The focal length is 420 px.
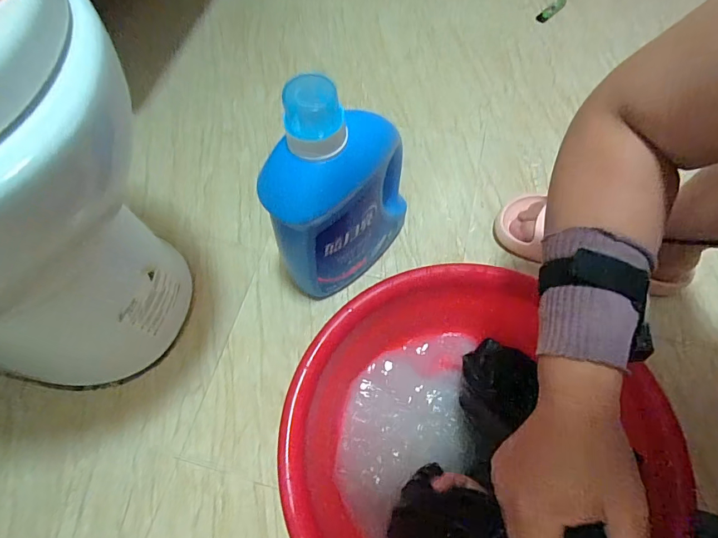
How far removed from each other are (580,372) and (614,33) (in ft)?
2.772

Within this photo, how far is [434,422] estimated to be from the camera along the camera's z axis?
1.627 feet

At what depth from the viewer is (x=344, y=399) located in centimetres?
51.8

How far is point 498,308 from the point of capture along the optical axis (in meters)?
0.500

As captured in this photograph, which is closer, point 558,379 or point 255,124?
point 558,379

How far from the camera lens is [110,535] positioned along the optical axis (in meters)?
0.484

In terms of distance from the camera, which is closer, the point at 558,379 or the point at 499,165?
the point at 558,379

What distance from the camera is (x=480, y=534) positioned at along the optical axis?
36.7 cm

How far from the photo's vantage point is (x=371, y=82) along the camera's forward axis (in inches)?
31.52

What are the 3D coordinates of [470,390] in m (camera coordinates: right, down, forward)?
(0.123, 0.134, 0.458)

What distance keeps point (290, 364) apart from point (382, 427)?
5.94 inches

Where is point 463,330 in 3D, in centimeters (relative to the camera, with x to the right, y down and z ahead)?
(13.4, 7.9, 53.5)

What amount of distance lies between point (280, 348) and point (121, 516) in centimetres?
26.4

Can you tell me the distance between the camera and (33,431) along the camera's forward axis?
1.738 feet

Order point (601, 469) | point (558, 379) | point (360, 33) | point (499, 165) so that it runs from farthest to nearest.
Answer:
point (360, 33), point (499, 165), point (558, 379), point (601, 469)

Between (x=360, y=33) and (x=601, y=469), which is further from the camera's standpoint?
(x=360, y=33)

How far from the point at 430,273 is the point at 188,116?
0.559 metres

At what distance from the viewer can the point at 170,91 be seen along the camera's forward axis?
0.778 metres

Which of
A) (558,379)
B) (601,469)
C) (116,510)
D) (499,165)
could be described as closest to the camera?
(601,469)

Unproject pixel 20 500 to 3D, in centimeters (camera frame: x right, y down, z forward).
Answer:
(-40.3, 27.6, 49.7)

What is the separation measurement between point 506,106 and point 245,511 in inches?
29.86

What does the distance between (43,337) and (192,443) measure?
0.216 metres

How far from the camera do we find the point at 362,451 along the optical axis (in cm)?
49.1
